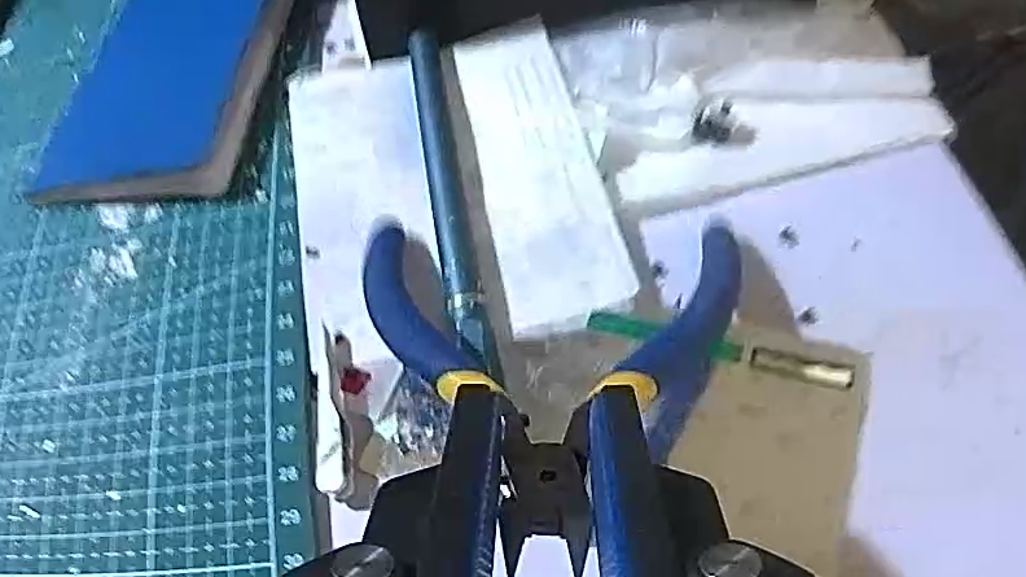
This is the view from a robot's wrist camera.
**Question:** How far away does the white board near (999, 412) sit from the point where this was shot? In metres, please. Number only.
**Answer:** 0.161

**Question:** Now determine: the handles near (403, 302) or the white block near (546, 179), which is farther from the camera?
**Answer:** white block

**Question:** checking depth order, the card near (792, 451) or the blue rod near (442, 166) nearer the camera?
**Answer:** card

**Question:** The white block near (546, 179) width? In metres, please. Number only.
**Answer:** 0.032

